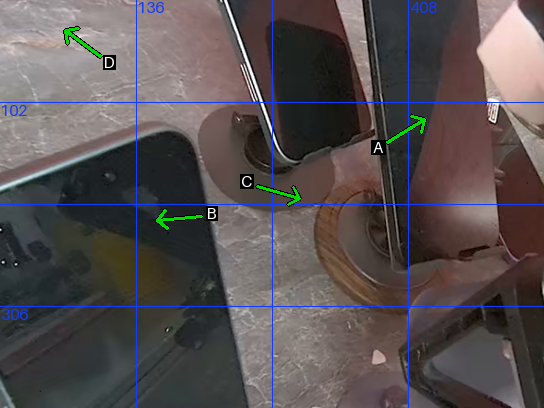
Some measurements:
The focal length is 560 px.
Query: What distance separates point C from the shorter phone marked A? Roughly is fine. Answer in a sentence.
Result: Between point C and the shorter phone marked A, the distance is 0.11 metres.
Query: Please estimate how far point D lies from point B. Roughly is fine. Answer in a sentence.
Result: Measured in 3D, the distance from point D to point B is 0.25 metres.
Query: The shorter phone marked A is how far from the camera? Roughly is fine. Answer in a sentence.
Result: The shorter phone marked A sits 0.30 metres from the camera.
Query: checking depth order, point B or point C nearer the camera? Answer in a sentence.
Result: Looking at point B and point C, what sits nearer the lens is point B.
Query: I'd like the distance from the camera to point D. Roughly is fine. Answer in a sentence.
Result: Point D has a depth from the camera of 0.41 metres.
